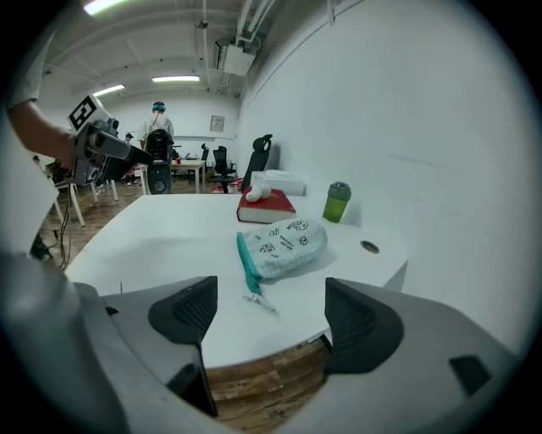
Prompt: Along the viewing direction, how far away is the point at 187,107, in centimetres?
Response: 321.4 cm

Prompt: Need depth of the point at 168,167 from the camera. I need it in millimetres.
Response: 1327 mm

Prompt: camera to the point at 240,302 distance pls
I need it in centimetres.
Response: 16.7 cm

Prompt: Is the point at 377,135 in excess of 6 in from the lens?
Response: Yep

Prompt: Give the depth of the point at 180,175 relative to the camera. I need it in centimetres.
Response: 390.3 cm

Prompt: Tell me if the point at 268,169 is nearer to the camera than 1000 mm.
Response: Nope

